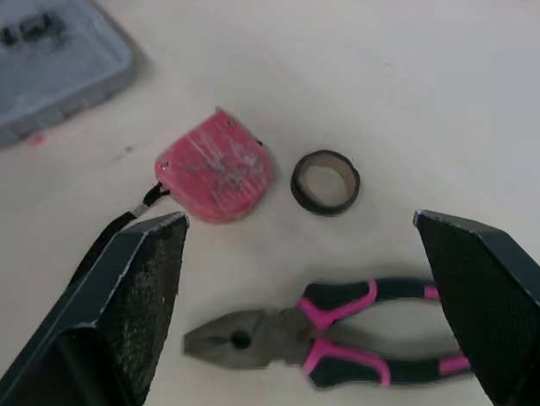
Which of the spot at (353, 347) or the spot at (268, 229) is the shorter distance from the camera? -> the spot at (353, 347)
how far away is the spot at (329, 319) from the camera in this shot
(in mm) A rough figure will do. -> 170 millimeters
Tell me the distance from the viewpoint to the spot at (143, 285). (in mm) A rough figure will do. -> 68 millimeters
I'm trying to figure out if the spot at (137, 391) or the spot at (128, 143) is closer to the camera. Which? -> the spot at (137, 391)
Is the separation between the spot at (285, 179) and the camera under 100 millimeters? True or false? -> false
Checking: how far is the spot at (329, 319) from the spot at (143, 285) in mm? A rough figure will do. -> 123 millimeters
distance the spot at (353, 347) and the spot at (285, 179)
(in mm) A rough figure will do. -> 108 millimeters
